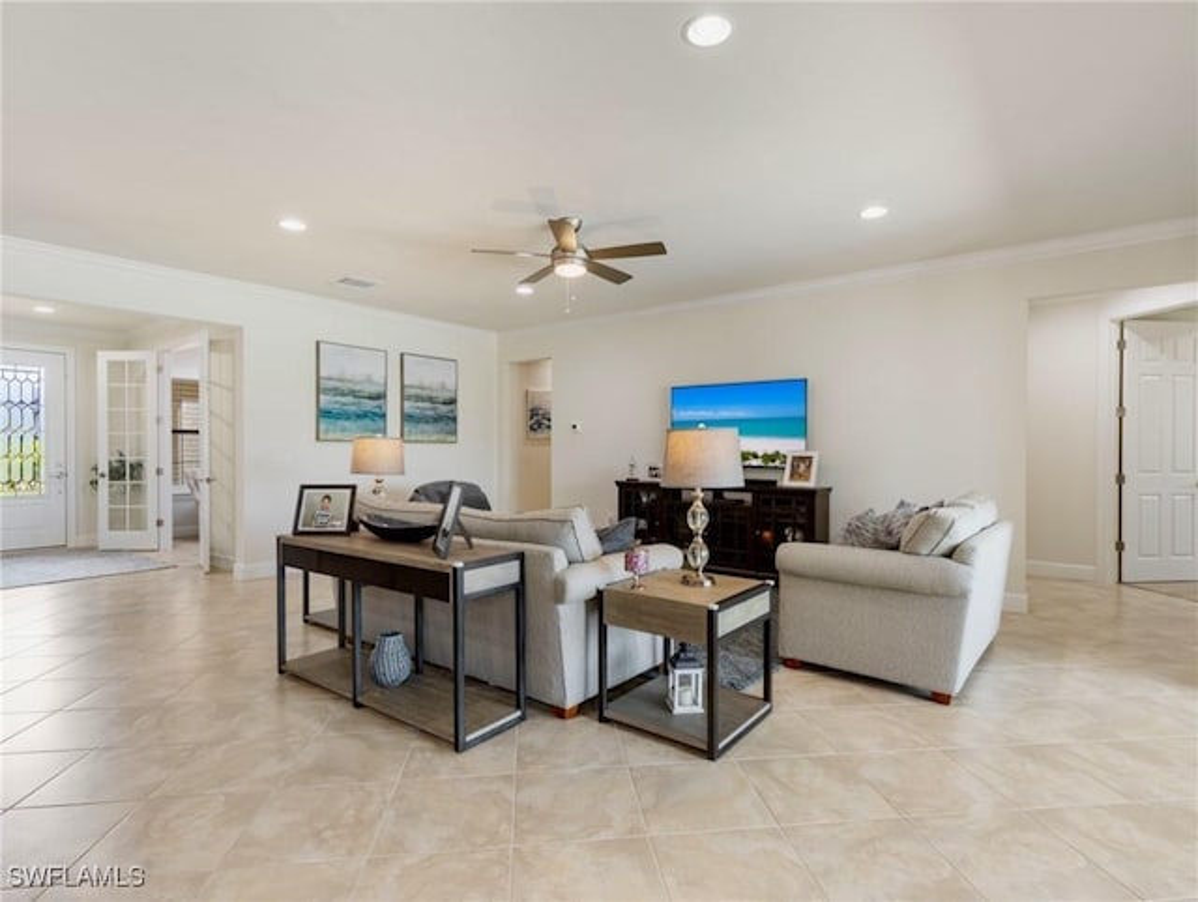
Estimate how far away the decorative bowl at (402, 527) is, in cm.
288.2
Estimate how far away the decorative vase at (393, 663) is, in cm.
293.0
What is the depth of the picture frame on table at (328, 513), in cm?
321.3
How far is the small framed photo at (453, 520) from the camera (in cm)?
259.6
